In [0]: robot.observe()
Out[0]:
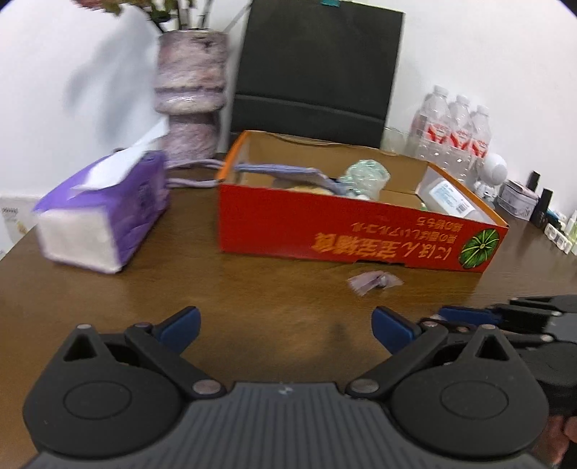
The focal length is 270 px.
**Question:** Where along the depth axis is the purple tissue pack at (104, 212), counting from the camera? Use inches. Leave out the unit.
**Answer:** 6.7

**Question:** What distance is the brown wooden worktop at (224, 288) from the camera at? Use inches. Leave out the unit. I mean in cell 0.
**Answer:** 8.4

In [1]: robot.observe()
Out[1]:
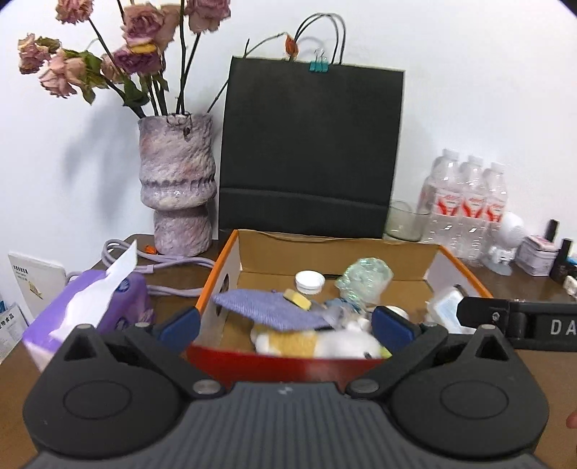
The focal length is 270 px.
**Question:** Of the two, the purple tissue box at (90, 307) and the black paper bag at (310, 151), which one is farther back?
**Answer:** black paper bag

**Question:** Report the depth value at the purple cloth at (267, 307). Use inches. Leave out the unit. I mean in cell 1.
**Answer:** 9.5

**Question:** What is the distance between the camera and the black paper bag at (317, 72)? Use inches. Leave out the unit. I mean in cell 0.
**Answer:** 14.3

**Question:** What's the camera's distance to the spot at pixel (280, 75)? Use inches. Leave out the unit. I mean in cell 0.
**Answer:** 14.4

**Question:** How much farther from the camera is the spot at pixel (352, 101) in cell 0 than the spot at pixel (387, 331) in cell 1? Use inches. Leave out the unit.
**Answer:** 10.3

